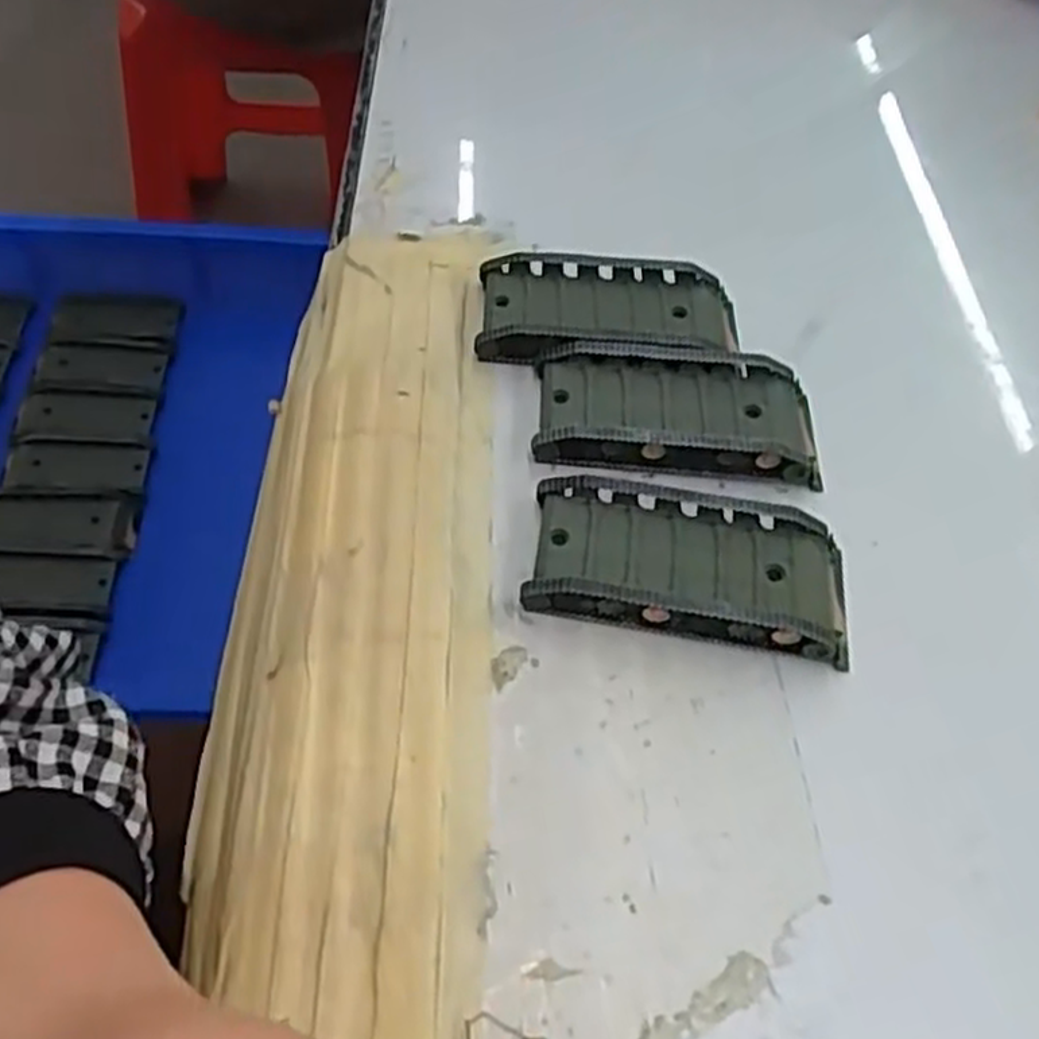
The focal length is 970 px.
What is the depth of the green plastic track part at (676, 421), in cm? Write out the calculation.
Edges: (539, 401), (813, 428)
True size ≈ 9.5 cm
Size in pixels = √((813 - 539)² + (428 - 401)²) = 275 px
Depth = focal length · true size / size in pixels = 970 · 9.5 / 275 = 33.5 cm
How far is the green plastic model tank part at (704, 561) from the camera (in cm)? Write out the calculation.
Edges: (539, 536), (845, 594)
True size ≈ 9.6 cm
Size in pixels = √((845 - 539)² + (594 - 536)²) = 311 px
Depth = focal length · true size / size in pixels = 970 · 9.6 / 311 = 29.9 cm
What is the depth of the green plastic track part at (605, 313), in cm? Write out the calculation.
Edges: (483, 308), (733, 308)
True size ≈ 9.3 cm
Size in pixels = 733 - 483 = 250 px
Depth = focal length · true size / size in pixels = 970 · 9.3 / 250 = 36.1 cm
